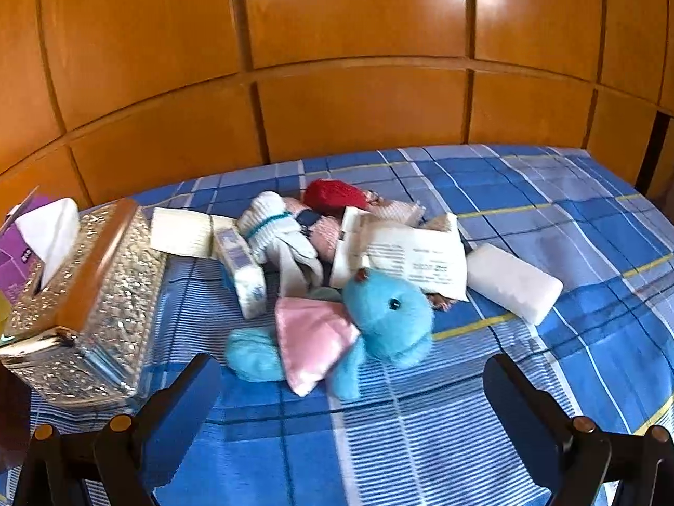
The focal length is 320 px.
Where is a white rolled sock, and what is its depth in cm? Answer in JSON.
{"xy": [275, 230], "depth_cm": 28.2}
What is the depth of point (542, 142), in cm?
60.4
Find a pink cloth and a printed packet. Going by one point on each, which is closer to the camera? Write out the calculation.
Pink cloth: at (312, 337), depth ≈ 21.3 cm
Printed packet: at (410, 255), depth ≈ 26.5 cm
Compare the depths: 21.3 < 26.5
Closer to the camera: pink cloth
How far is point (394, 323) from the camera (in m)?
0.201
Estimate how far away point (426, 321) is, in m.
0.207
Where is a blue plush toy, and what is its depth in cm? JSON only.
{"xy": [387, 313], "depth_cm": 20.3}
